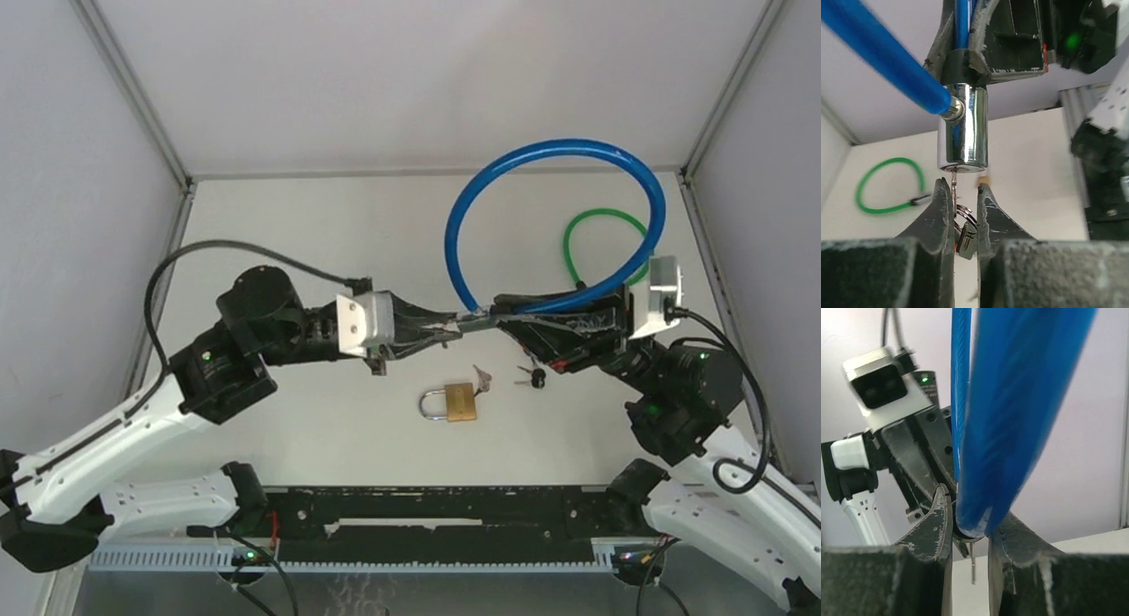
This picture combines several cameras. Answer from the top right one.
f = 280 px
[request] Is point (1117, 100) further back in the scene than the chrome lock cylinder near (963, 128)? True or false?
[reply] true
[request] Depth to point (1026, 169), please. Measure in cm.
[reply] 65.1 cm
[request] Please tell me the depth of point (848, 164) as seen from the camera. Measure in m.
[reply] 0.891 m
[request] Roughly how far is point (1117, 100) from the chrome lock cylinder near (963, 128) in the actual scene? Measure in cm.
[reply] 40.2 cm
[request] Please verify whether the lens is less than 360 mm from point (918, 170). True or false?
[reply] false
